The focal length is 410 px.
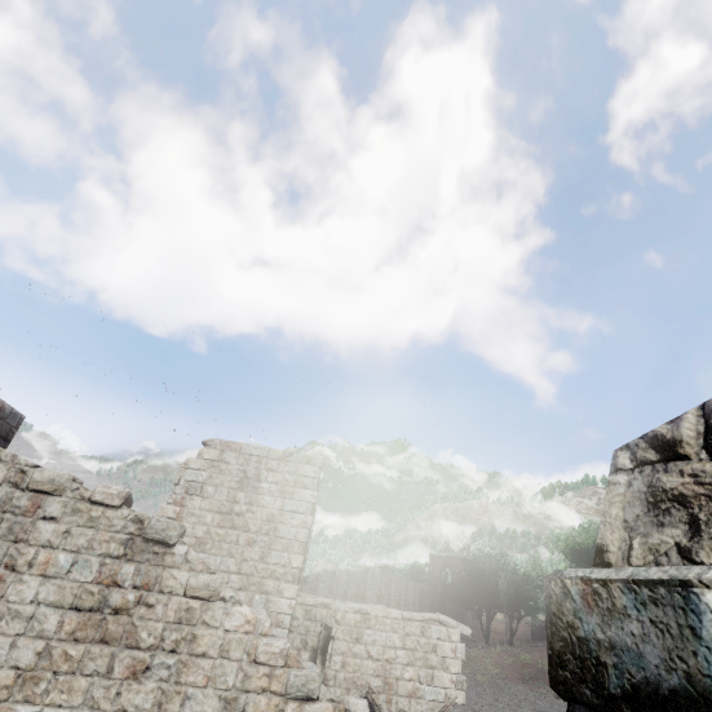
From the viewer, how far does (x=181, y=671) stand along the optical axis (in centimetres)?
774

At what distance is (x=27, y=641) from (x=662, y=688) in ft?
33.3

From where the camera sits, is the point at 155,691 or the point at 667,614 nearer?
the point at 667,614

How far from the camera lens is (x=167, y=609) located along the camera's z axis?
8.16 meters

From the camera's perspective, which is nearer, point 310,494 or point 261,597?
point 261,597

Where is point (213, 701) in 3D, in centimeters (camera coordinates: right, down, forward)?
(-268, 661, 764)

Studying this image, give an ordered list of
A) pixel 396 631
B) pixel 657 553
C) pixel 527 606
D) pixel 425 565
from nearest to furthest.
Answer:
1. pixel 657 553
2. pixel 396 631
3. pixel 527 606
4. pixel 425 565

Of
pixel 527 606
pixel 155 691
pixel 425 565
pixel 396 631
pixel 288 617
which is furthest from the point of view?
pixel 425 565

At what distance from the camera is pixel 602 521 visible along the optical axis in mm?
1954

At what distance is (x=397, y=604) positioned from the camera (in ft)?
119

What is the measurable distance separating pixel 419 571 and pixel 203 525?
71.7 meters

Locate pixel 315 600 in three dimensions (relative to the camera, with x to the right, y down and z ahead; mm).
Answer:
(-1320, 8332, 13565)

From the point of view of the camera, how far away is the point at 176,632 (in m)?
8.01

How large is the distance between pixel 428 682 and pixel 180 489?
10.3 m

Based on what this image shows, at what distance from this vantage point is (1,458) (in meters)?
8.81

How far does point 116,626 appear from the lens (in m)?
7.85

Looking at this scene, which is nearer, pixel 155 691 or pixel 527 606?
pixel 155 691

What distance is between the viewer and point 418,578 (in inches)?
2886

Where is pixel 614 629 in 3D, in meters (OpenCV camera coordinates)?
(0.94, 1.00, 1.39)

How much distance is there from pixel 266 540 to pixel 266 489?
1674mm

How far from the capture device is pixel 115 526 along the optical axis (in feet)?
28.4

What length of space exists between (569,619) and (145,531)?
9163mm

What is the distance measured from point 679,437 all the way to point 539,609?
5205 cm
